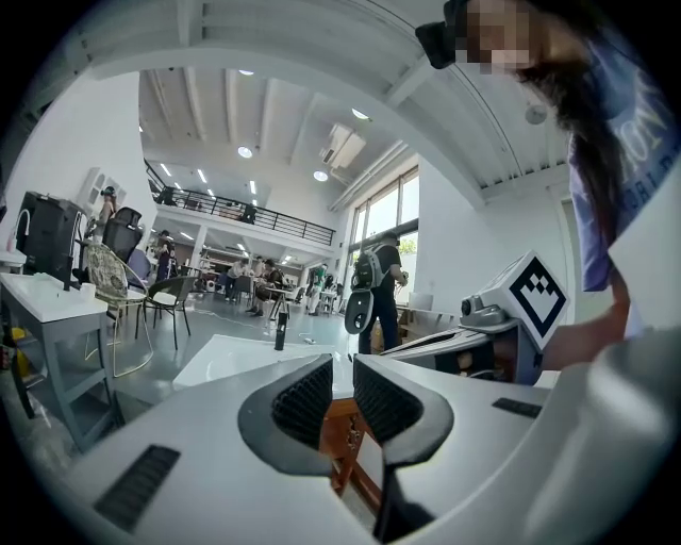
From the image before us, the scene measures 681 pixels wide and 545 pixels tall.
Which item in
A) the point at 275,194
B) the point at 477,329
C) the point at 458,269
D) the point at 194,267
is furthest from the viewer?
the point at 275,194

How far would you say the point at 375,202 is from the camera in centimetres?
512.3

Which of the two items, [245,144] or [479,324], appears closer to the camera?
[479,324]

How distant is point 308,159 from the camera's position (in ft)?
15.924

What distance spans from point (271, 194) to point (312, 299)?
4.181m

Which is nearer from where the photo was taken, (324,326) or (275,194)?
(324,326)

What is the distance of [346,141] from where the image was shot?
3.749 metres

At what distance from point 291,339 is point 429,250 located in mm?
2685

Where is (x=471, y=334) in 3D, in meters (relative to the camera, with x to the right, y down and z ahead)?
(0.122, 0.057, 0.125)

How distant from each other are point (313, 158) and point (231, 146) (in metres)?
2.925

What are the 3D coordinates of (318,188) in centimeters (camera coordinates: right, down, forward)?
(-101.8, -344.1, 589.1)

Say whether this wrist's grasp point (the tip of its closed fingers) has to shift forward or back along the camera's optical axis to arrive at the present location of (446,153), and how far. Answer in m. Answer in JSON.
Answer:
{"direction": "forward", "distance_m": 1.211}

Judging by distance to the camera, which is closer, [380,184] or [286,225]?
[380,184]

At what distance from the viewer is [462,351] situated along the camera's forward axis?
0.383 ft

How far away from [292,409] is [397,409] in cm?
5.2

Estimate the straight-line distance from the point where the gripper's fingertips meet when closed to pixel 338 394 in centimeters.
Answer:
43.5

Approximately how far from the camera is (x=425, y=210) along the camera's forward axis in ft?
9.248

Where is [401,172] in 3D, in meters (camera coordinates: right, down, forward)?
(1.619, -2.909, 3.968)

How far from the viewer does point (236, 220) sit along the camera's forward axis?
4.922 m

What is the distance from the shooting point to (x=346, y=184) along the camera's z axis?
214.01 inches

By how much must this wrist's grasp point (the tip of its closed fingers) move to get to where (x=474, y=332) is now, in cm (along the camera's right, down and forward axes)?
(12.0, 0.3, 1.9)

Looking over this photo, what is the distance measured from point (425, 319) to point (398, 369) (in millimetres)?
2502

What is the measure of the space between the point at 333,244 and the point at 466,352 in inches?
251.96

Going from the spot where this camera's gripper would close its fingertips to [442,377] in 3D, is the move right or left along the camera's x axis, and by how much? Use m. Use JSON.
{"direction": "right", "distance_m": 0.042}

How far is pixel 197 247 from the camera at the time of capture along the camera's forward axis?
14.076ft

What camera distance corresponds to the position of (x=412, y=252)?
343.0cm

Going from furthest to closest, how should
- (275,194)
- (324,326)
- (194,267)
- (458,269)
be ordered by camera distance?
(275,194)
(194,267)
(324,326)
(458,269)
